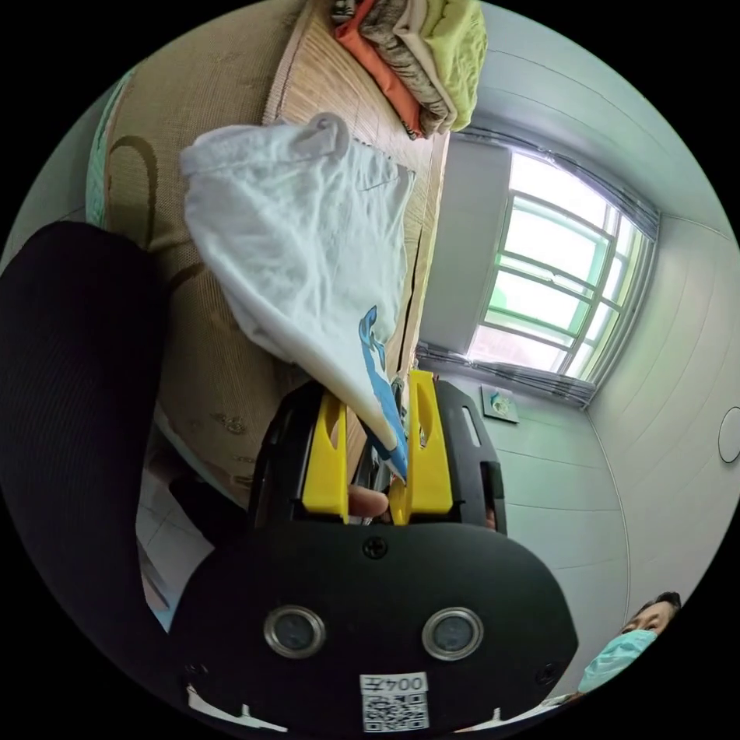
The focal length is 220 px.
### Estimate the camera's range to the spot at pixel (437, 332). Answer in cm. No need to be exact.
331 cm or so.

### What's the distance from my viewpoint to the spot at pixel (502, 395)? Answer in cm. No need to be exact.
Approximately 315 cm.

### For this image, determine the depth of the spot at pixel (506, 215). Answer in cm. No need to be exact.
214 cm from the camera.

### The spot at pixel (546, 318) — depth? Answer in cm. No need to be exact.
The depth is 271 cm.

### I want to know how far the spot at pixel (437, 332) is from the spot at pixel (538, 507). Answer in cm. No need to be exact.
Looks like 280 cm.

### Does the spot at pixel (498, 400) appear deeper in the image than the spot at pixel (454, 258)?
yep

